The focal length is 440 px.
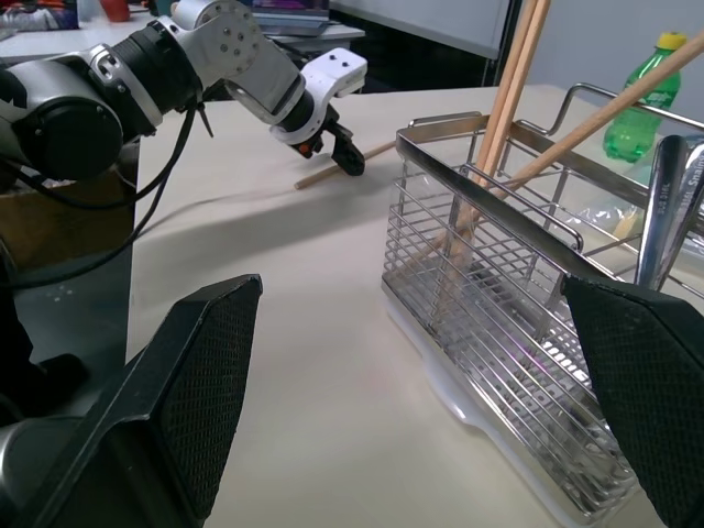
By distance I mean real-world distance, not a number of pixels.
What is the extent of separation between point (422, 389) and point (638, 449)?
0.21m

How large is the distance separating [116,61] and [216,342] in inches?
11.66

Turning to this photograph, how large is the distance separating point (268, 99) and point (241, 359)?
1.103 ft

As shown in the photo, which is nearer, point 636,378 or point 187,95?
point 636,378

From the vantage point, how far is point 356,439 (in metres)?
0.25

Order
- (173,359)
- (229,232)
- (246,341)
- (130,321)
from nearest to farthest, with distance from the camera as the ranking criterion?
(173,359) < (246,341) < (130,321) < (229,232)

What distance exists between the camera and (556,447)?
0.705 feet

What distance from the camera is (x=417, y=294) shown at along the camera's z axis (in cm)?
29.0

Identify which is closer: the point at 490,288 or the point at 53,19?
the point at 490,288

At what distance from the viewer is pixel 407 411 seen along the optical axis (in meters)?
0.27

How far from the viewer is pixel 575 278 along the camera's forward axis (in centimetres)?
9.9

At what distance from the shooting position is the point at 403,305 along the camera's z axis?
0.31 meters

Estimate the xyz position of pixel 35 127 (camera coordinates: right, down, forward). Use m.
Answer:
(-0.187, -0.081, 0.255)

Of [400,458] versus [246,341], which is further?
[400,458]

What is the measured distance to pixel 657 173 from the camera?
7.53 inches

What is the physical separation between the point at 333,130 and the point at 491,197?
308mm

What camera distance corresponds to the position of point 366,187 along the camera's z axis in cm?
49.1

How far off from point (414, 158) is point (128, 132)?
20.7cm

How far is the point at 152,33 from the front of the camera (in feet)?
0.98

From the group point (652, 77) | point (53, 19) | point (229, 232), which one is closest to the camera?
point (652, 77)

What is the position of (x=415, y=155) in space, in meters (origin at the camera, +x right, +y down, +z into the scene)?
(0.037, -0.060, 0.242)

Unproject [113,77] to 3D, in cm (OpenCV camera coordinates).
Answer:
(-15.9, -12.5, 28.9)

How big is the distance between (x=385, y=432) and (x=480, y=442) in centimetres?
5.6
